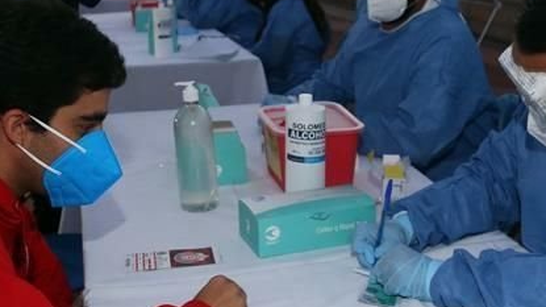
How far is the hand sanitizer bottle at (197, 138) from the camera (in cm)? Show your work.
Endpoints: (189, 81), (200, 211)
Actual size ≈ 30.8 cm
Size in the image = √((200 − 189)² + (211 − 81)²) = 130 px
Focal length ≈ 760 px
Depth = focal length × actual size ÷ size in the image = 760 × 30.8 ÷ 130 = 180.1 cm
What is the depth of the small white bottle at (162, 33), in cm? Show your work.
Endpoints: (162, 2), (164, 57)
Actual size ≈ 29.6 cm
Size in the image = √((164 − 162)² + (57 − 2)²) = 55 px
Depth = focal length × actual size ÷ size in the image = 760 × 29.6 ÷ 55 = 409.0 cm
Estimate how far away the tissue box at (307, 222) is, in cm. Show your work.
Endpoints: (238, 230), (375, 214)
Actual size ≈ 28.0 cm
Size in the image = √((375 − 238)² + (230 − 214)²) = 138 px
Depth = focal length × actual size ÷ size in the image = 760 × 28.0 ÷ 138 = 154.2 cm
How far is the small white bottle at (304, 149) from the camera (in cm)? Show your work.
Endpoints: (306, 93), (304, 192)
Actual size ≈ 22.9 cm
Size in the image = √((306 − 304)² + (192 − 93)²) = 99 px
Depth = focal length × actual size ÷ size in the image = 760 × 22.9 ÷ 99 = 175.8 cm
